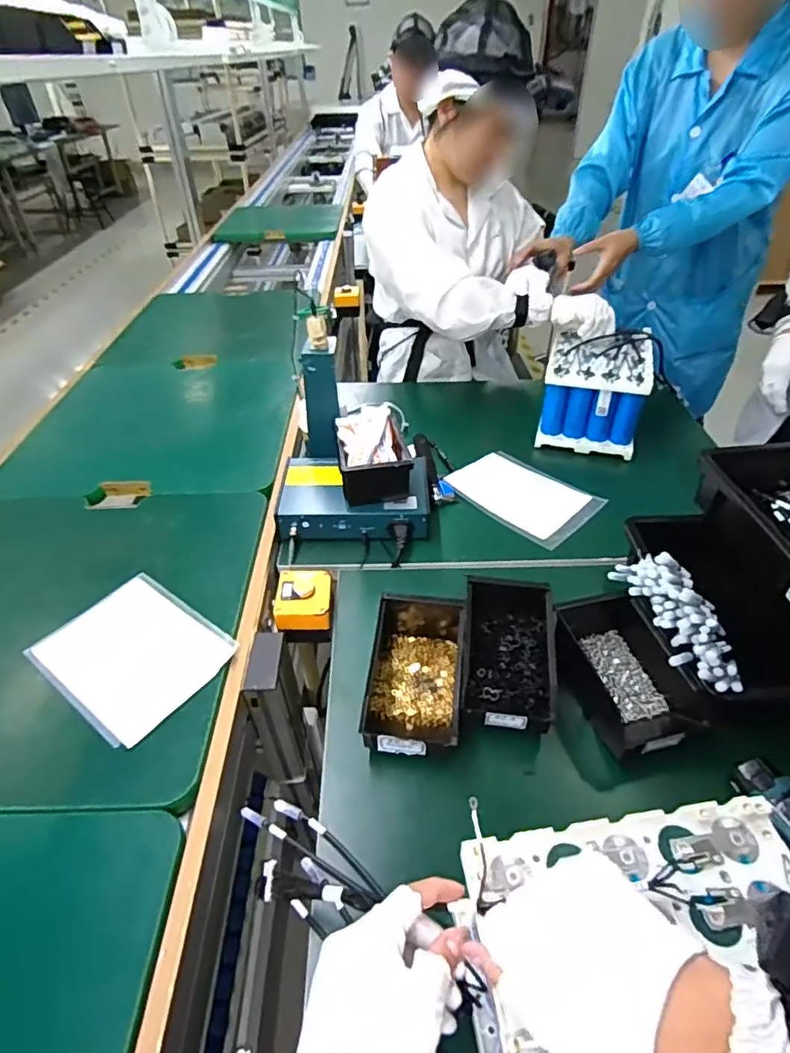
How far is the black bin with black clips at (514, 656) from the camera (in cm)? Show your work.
Edges: (514, 581), (507, 728)
Actual span: about 17.2 cm
Span in the image = sqrt((514 - 507)^2 + (728 - 581)^2) = 147 px
Focal length: about 560 px
Depth = focal length * actual span / span in the image = 560 * 17.2 / 147 = 65.5 cm
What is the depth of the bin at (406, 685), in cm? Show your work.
Edges: (420, 598), (407, 755)
Actual span: about 18.3 cm
Span in the image = sqrt((420 - 407)^2 + (755 - 598)^2) = 158 px
Depth = focal length * actual span / span in the image = 560 * 18.3 / 158 = 64.9 cm
